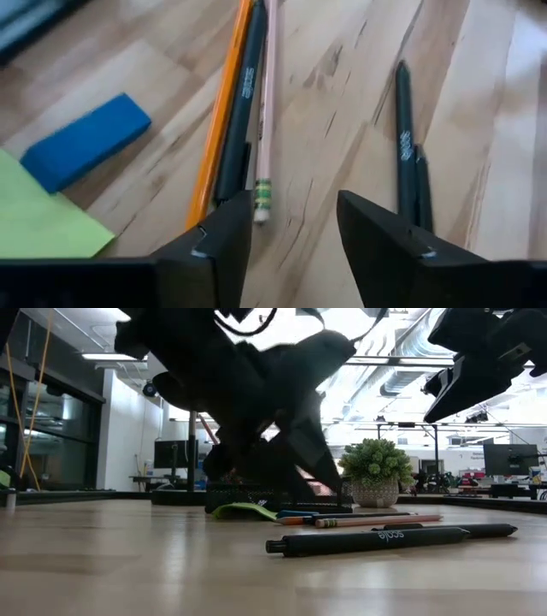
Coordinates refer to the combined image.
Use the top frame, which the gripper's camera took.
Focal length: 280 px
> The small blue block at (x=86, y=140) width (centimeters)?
2.1 centimeters.
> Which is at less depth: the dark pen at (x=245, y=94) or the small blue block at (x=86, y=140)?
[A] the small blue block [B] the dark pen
A
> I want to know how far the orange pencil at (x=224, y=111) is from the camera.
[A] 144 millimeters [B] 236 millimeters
A
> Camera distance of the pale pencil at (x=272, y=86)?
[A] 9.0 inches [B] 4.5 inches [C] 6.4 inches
C
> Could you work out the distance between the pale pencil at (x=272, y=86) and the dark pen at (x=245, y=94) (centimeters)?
2.1 centimeters.
